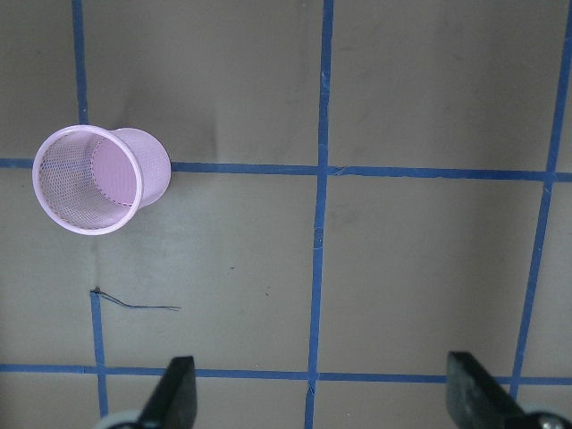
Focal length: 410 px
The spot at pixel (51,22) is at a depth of 40 cm.
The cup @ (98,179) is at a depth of 43 cm.
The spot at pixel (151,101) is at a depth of 42 cm.
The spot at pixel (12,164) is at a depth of 43 cm.
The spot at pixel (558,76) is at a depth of 41 cm.
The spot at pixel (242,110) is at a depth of 42 cm.
